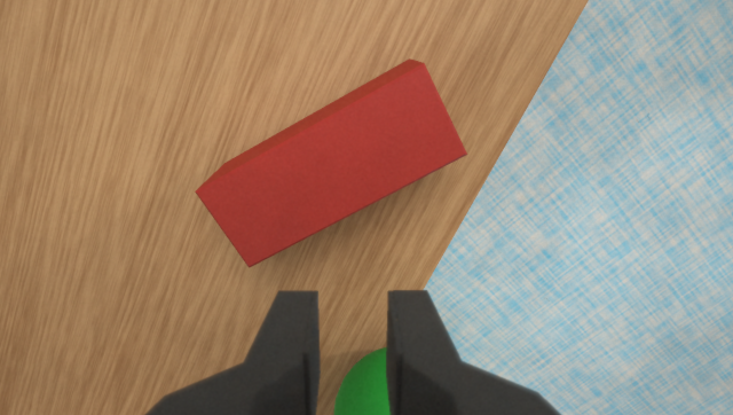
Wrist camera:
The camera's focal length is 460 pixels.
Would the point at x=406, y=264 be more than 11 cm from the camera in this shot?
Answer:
Yes.
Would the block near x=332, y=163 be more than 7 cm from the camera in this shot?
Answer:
Yes.
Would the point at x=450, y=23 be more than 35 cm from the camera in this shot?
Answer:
No.
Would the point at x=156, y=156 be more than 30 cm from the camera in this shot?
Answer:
No.
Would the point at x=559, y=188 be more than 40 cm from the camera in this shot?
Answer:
No.
